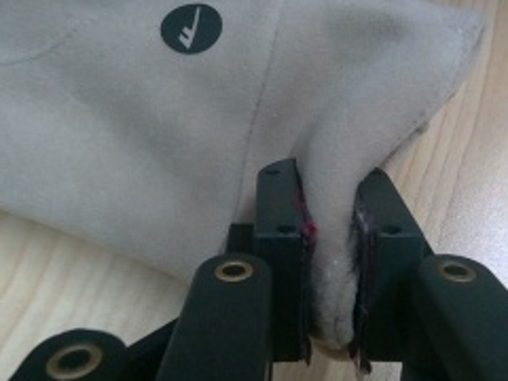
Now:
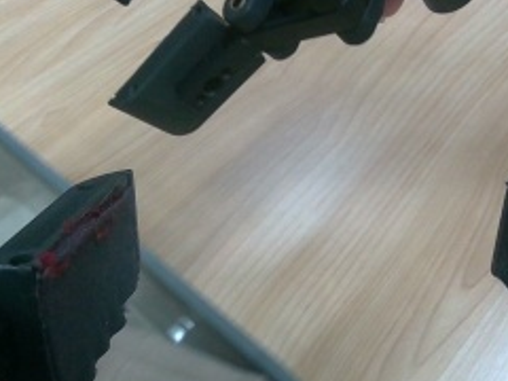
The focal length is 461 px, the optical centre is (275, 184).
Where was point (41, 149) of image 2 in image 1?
out of view
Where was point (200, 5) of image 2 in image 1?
moved
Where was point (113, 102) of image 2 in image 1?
moved
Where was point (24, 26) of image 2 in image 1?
out of view
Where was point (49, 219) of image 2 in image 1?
on the gripper
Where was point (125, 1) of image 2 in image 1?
moved
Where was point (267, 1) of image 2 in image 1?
moved
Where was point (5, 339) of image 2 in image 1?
on the gripper
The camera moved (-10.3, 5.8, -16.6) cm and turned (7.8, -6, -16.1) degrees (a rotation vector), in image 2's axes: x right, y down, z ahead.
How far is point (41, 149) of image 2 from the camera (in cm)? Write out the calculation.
In image 1: out of view, so can't triangulate
Estimated depth ≈ 30.7 cm
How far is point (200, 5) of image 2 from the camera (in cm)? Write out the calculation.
In image 1: it moved, so can't triangulate
Estimated depth ≈ 11.6 cm
